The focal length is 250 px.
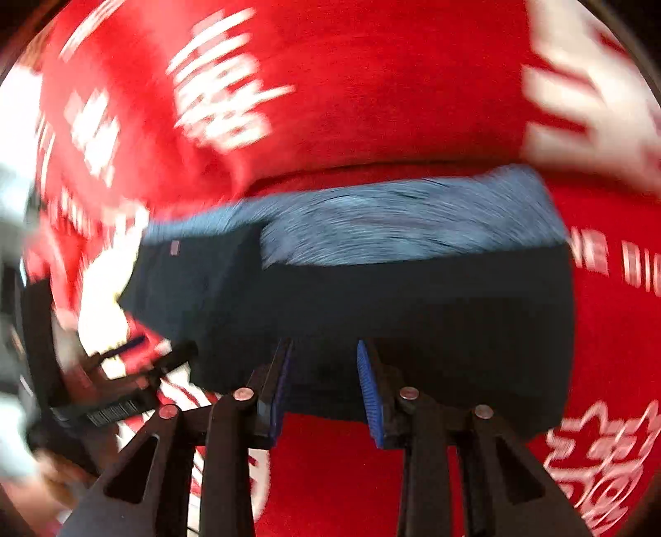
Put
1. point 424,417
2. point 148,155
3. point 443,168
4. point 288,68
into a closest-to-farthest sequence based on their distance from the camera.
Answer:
1. point 424,417
2. point 288,68
3. point 443,168
4. point 148,155

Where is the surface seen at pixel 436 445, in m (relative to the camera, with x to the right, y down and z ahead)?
(0.032, 0.047, 0.056)

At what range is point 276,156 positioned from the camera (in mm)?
227

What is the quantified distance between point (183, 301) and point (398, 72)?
330mm

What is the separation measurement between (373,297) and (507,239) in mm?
114

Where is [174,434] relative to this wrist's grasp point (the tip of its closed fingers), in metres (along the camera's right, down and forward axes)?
(-0.047, 0.010, -0.073)

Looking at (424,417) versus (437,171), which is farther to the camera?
(437,171)

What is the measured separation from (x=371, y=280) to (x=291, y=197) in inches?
4.88

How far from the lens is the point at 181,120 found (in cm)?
23.4

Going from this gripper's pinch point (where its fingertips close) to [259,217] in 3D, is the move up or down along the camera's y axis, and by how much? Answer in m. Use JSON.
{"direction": "up", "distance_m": 0.104}

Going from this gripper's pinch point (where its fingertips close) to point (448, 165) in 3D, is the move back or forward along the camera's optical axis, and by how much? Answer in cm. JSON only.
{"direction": "forward", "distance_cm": 6.1}

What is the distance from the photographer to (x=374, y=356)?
111 millimetres

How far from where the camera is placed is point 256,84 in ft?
0.533

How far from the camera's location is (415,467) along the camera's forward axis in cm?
4.9

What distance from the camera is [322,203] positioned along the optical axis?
9.02 inches

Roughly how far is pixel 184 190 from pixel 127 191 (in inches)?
7.73

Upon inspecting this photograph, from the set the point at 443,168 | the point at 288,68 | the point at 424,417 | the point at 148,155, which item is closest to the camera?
the point at 424,417

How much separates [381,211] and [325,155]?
7.4 cm

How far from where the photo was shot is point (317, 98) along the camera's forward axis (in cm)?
15.8

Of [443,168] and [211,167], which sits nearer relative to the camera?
[443,168]

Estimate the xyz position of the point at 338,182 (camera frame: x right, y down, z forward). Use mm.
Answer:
(13, -100, 245)

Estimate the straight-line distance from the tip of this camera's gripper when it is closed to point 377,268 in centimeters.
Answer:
8.9

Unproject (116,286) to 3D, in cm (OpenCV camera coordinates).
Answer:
(-48.9, 1.3, 44.6)

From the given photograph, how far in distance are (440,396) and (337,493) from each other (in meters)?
0.114

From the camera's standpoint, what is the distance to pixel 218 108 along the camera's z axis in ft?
0.647

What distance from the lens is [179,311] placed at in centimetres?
28.9

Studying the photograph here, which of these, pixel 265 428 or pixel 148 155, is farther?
pixel 148 155
